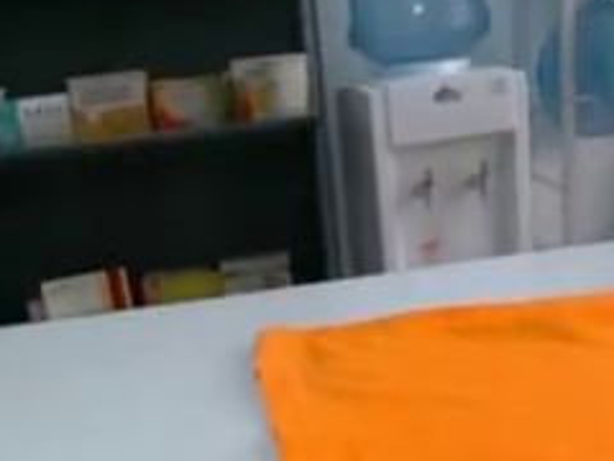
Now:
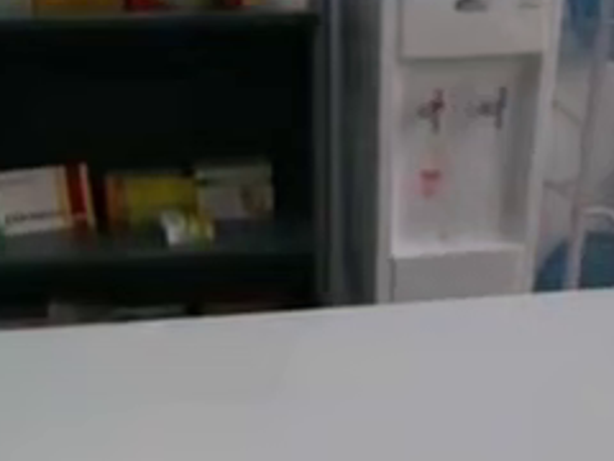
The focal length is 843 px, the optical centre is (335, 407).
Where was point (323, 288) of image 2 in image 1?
hidden
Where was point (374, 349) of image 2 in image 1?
[357, 300]
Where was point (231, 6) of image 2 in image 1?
[242, 120]
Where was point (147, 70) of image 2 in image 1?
[174, 183]
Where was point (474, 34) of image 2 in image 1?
[453, 120]
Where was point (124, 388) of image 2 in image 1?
[171, 336]
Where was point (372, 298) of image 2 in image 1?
hidden
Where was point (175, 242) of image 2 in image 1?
hidden
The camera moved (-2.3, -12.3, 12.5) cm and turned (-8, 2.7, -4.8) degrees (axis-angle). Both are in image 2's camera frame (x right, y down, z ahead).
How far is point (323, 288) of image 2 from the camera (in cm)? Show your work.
Same point in image 1: hidden, so can't triangulate
Estimated depth ≈ 161.5 cm
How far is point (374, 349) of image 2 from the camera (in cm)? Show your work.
Same point in image 1: (357, 300)
Lens distortion: small
Corrected for the turn = (357, 300) rotated by (8, -2.7, 4.8) degrees = (331, 178)
Parallax in y = 178 - 349 = -171 px
Pixels from centre = 178 - 407 = -229 px
Depth = (focal length × move down - pixels from centre × move ahead) / parallax = (843 × (-12.3) - (-229) × 12.5) / (-171) = (-10368.9 - (-2862.5)) / (-171) = -7506.4 / (-171) = 43.9 cm
